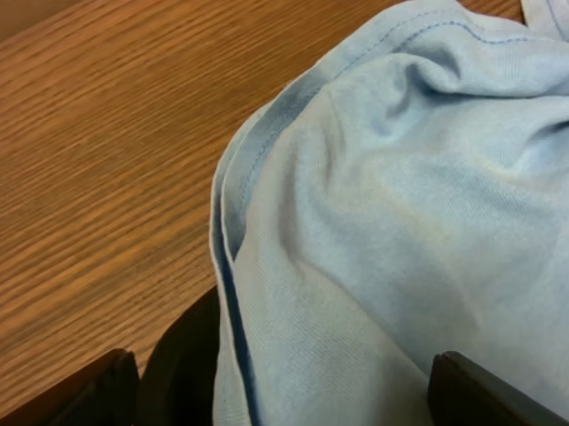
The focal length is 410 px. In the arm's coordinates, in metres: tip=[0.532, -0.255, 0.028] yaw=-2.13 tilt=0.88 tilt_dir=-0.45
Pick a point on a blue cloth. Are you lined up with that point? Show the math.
Blue cloth: pixel (449, 199)
Going straight down, the gripper lands at: (287, 375)
Offset right in the picture ~ 0.049 m
Offset up in the picture ~ 0.051 m
Picture right, in the arm's axes = (cos(yaw), sin(yaw)) = (cos(-2.13), sin(-2.13)) = (-0.531, -0.848)
Picture up, in the arm's axes = (-sin(yaw), cos(yaw)) = (0.848, -0.531)
Move = offset right * picture right + offset up * picture up = 0.049 * (-0.531, -0.848) + 0.051 * (0.848, -0.531) = (0.017, -0.069) m
New position = tip + move = (0.532, -0.255) + (0.017, -0.069) = (0.549, -0.324) m
Length of the move = sqrt(0.017**2 + (-0.069)**2) = 0.071 m
Lined up (within 0.02 m)? 0.071 >= 0.02, so no
